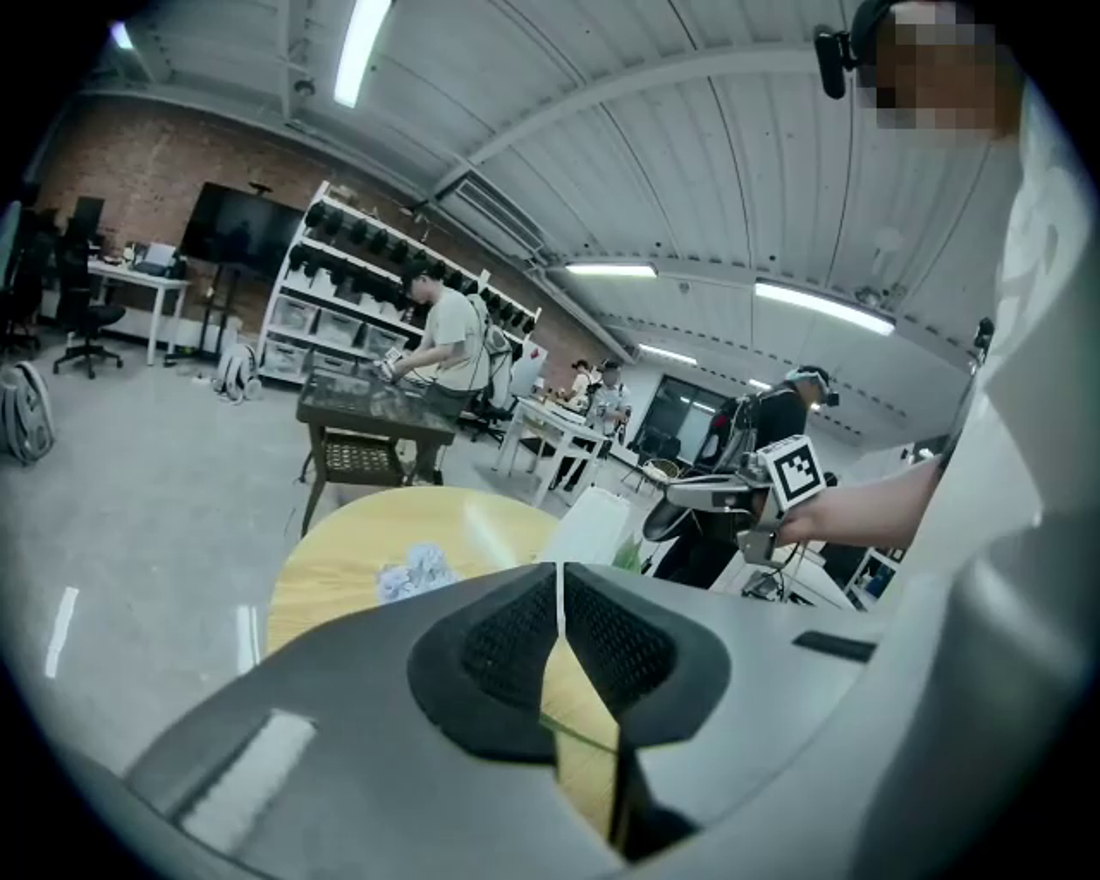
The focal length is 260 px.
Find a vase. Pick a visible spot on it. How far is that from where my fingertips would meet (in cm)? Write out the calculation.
Where the fingertips would meet: at (571, 556), depth ≈ 11.0 cm
Vase: at (592, 525), depth ≈ 23.4 cm
Forward = object depth − fingertip depth = 23.4 − 11.0 = 12.4 cm
Right of the fingertips ≈ 2.8 cm
Down from the fingertips ≈ 2.9 cm
Total distance = √(forward² + right² + down²) = √(12.4² + 2.8² + 2.9²) = 13.0 cm
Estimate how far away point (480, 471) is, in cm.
243.1
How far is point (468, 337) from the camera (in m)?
1.456
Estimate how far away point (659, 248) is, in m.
2.373
